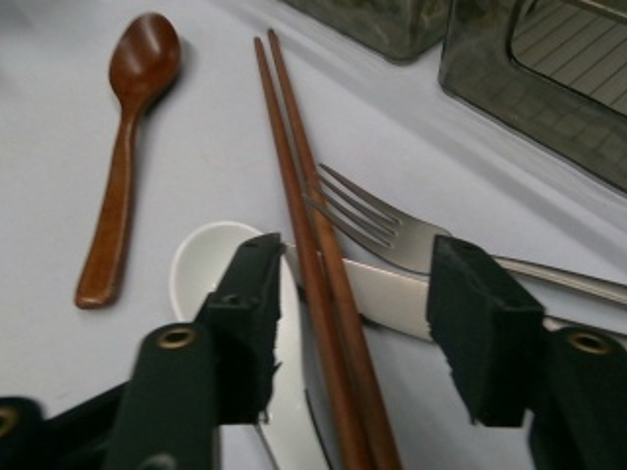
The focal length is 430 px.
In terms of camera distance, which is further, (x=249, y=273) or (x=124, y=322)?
(x=124, y=322)

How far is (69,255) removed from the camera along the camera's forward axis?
0.18 m

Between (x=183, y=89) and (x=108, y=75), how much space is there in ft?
0.14

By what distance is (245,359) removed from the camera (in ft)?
0.23

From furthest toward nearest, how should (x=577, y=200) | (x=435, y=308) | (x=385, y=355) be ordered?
(x=577, y=200) → (x=385, y=355) → (x=435, y=308)

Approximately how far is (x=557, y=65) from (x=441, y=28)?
0.06 meters

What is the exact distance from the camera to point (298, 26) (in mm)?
258

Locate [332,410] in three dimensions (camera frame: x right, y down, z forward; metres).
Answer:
(0.005, 0.051, 0.125)

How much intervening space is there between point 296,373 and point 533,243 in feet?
0.33

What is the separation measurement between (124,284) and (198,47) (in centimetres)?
16.1

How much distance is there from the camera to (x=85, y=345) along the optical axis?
0.526ft

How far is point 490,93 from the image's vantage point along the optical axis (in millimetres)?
188

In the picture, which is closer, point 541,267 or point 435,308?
point 435,308

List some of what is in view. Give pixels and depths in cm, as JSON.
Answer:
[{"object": "metal knife", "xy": [388, 294], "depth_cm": 15.3}, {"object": "fork", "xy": [388, 235], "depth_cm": 16.9}, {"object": "white ceramic spoon", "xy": [202, 257], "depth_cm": 15.4}]

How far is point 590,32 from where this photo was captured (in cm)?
22.3

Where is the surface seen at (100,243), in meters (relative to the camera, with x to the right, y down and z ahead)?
(-0.090, 0.004, 0.179)

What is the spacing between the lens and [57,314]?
169 mm

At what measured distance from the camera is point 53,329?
0.542 feet
